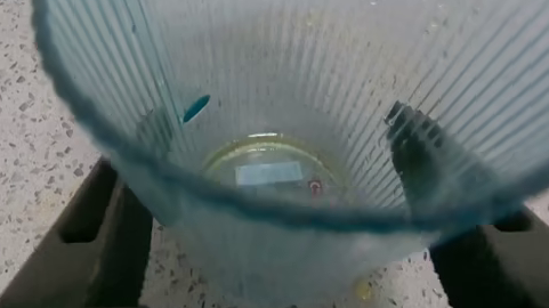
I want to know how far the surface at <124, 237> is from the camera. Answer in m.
I'd say 0.077 metres.
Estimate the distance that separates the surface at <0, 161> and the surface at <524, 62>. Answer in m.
roughly 0.177 metres
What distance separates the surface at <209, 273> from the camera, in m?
Estimated at 0.135 metres.
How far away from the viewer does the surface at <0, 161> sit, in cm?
Somewhere near 14.4 centimetres.
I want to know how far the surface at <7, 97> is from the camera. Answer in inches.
The depth is 6.2 inches.
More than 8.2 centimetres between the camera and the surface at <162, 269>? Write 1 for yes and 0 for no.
1
